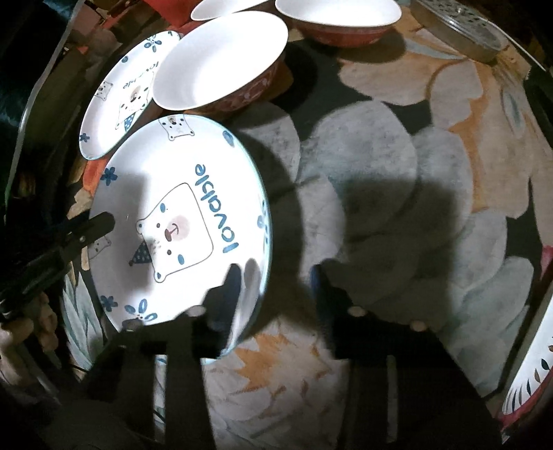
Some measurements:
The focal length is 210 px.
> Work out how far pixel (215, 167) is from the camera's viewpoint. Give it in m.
Depth: 0.145 metres.
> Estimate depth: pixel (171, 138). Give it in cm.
I'd say 14.8 centimetres.
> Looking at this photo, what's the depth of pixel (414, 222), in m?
Roughly 0.119 metres.
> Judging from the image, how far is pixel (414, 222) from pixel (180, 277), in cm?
Roughly 17.5 centimetres.
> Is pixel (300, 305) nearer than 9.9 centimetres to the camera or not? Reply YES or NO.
NO
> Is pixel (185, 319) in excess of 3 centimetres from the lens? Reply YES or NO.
YES
